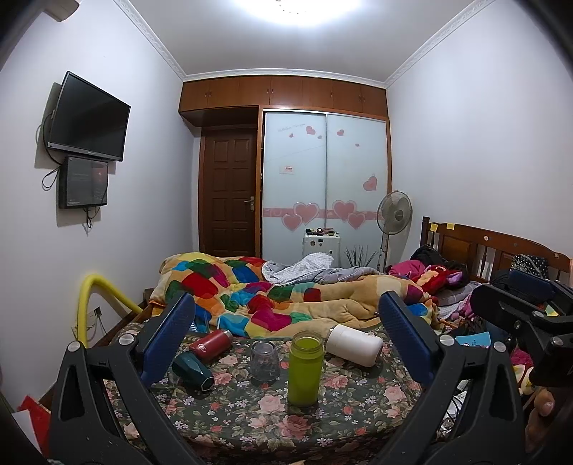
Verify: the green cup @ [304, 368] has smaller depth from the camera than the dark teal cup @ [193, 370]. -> Yes.
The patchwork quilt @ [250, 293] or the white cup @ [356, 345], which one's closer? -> It looks like the white cup is nearer.
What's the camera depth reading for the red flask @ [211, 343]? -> Close to 1.6 ft.
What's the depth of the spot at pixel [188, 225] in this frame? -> 9.4 ft.
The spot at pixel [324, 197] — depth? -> The depth is 7.9 ft.
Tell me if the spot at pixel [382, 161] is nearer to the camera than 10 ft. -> Yes.
